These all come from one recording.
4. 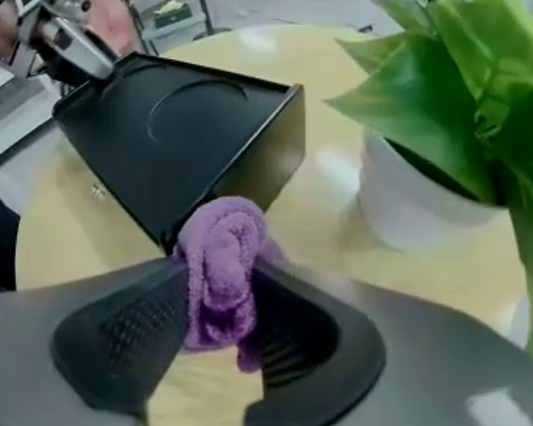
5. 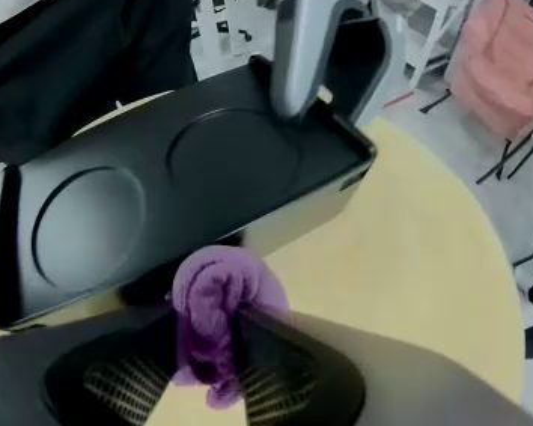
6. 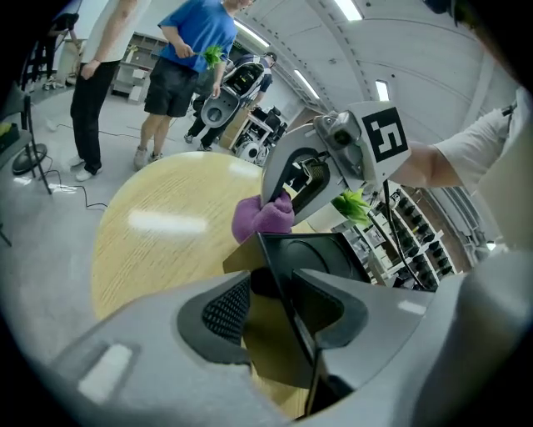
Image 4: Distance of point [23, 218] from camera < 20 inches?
yes
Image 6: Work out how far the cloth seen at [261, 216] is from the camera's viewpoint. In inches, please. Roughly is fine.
5 inches.
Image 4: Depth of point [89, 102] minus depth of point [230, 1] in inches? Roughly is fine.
Close to -68 inches.
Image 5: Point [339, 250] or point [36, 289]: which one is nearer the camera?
Pretty sure it's point [36, 289].
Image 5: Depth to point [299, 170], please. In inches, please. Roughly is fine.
The camera is 5 inches from point [299, 170].
